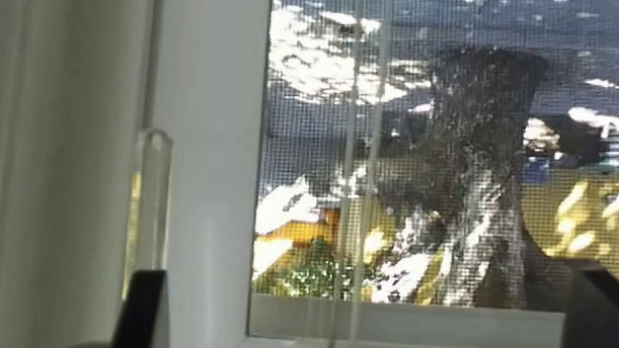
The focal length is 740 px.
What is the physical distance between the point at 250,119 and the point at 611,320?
0.11 m

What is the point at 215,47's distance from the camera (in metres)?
0.22

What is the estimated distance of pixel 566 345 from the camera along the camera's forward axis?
0.552ft

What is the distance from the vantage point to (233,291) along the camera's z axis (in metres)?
0.20

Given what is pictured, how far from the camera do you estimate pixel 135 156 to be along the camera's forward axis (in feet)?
0.68

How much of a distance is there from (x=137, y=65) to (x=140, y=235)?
52mm

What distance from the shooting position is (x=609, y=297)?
149 millimetres

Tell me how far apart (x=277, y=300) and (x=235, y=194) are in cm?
3.2

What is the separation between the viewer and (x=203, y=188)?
0.688 feet

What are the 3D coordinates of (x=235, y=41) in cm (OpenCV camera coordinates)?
(-2.2, -4.0, 22.2)

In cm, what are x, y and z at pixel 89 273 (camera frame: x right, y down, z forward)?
(-6.0, 2.7, 19.7)

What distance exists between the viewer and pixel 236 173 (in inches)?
8.34

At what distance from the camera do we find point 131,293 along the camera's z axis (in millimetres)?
140

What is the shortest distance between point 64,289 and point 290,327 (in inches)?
2.47
